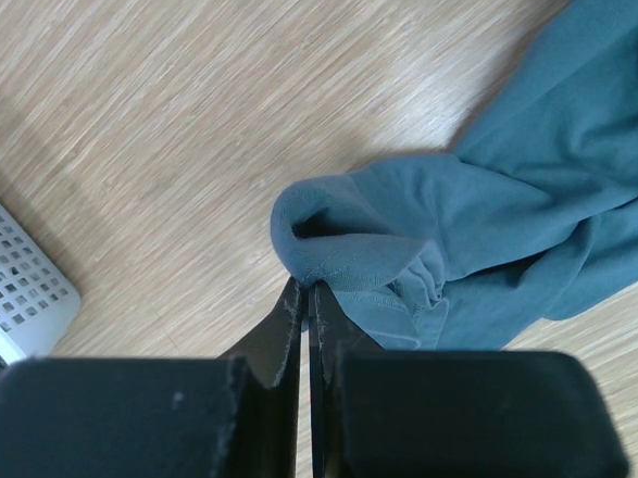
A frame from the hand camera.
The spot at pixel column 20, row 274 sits thirty-one centimetres from the camera.
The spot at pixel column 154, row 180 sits thirty-two centimetres from the camera.
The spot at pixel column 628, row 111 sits twenty-five centimetres from the camera.
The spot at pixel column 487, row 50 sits twenty-six centimetres from the camera.
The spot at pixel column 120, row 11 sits twenty-eight centimetres from the camera.
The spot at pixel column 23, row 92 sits thirty-one centimetres from the camera.
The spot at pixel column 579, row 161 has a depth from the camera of twenty-six centimetres.
